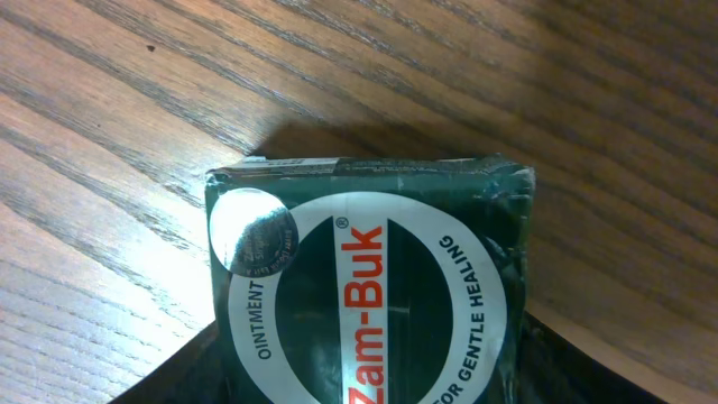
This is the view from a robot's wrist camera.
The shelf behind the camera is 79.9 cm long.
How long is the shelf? 79.9 cm
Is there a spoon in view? No, there isn't.
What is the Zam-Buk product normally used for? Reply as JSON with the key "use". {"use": "soothing and healing skin"}
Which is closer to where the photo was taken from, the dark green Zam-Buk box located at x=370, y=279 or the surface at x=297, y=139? dark green Zam-Buk box located at x=370, y=279
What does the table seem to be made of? Wood
